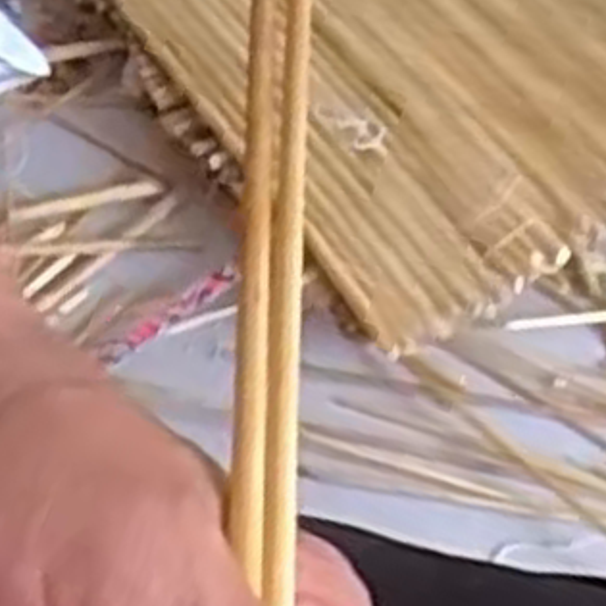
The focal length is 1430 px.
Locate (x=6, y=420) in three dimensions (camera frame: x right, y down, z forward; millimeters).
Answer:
(-44, 17, 216)

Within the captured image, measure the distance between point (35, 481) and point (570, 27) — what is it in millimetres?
779

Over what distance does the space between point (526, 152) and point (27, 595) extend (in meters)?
0.693

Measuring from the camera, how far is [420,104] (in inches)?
35.07

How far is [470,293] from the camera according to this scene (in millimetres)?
802

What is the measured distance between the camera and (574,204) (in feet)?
2.731

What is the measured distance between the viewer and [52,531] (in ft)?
0.667

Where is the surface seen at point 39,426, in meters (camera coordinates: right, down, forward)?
(-0.039, 0.018, 0.215)

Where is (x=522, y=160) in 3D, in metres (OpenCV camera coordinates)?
(0.131, -0.086, 0.858)

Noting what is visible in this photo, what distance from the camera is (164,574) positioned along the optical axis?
19.9 centimetres

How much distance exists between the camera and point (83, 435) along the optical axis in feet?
0.701

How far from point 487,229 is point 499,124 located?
0.088 metres

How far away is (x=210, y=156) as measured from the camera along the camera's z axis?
0.873 m

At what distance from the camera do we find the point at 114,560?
0.200m

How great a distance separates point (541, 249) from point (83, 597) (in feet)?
2.120

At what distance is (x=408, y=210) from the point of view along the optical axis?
0.845 m
